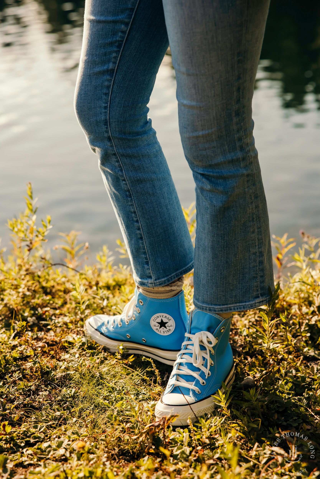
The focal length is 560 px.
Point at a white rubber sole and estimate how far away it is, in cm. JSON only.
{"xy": [131, 347], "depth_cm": 123.4}
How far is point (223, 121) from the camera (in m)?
0.950
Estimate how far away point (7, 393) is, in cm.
110.8
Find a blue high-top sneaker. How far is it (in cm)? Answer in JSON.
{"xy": [199, 369], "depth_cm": 106.4}
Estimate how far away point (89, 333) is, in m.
1.276
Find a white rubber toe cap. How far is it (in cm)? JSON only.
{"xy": [176, 399], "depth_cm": 102.9}
